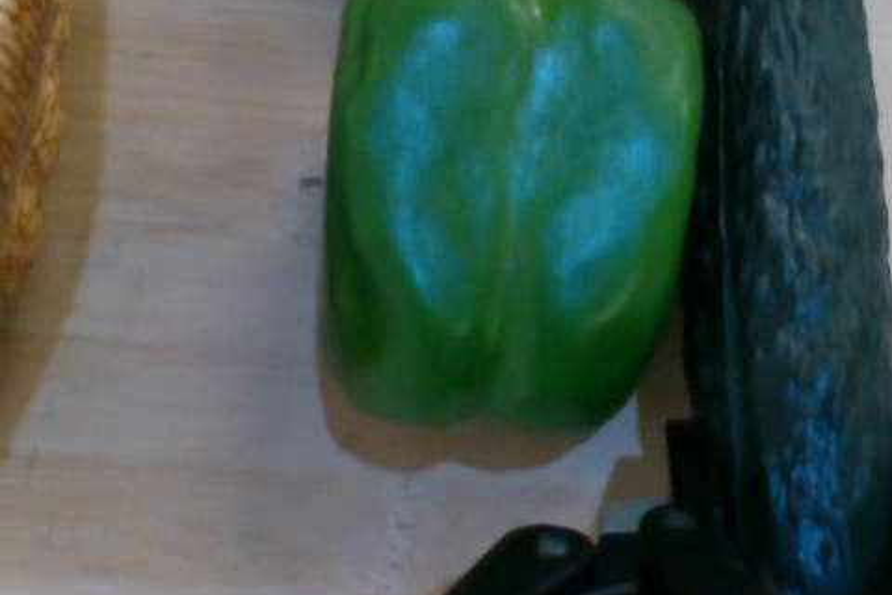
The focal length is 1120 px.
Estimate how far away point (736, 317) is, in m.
0.170
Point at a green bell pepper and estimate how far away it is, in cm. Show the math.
Position in the image: (504, 185)
Opposite edges: (328, 173), (688, 213)
Span in pixels = √((688 - 328)² + (213 - 173)²) = 362 px
Physical span ≈ 5.8 cm
Distance = focal length · physical span / span in pixels = 1120 · 5.8 / 362 = 17.9 cm
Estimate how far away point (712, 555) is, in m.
0.124
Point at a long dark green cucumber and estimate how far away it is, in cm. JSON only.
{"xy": [788, 251], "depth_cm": 16.9}
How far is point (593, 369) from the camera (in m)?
0.186
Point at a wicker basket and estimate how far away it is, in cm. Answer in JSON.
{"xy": [25, 66], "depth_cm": 17.5}
